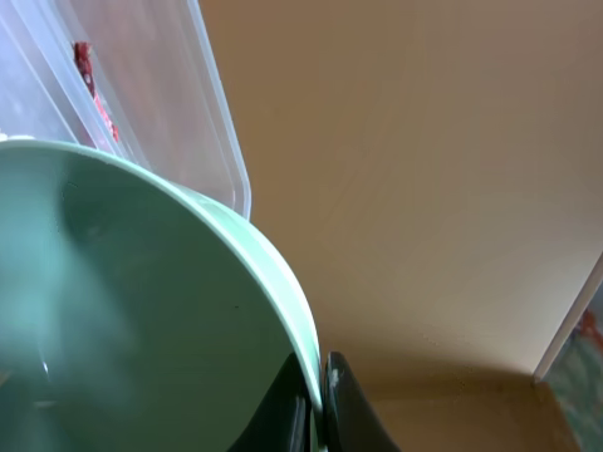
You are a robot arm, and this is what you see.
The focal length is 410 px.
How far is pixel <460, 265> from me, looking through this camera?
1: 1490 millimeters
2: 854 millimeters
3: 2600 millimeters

2

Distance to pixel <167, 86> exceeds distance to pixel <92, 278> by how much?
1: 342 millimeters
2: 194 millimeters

2

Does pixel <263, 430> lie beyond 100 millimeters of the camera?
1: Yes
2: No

2

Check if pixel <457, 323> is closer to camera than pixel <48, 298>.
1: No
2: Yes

1

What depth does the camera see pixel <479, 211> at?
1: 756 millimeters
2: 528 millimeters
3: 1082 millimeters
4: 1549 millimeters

1

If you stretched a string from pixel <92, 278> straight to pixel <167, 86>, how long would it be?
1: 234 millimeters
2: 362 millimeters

1

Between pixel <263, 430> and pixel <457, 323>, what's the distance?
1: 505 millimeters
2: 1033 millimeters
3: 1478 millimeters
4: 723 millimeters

2

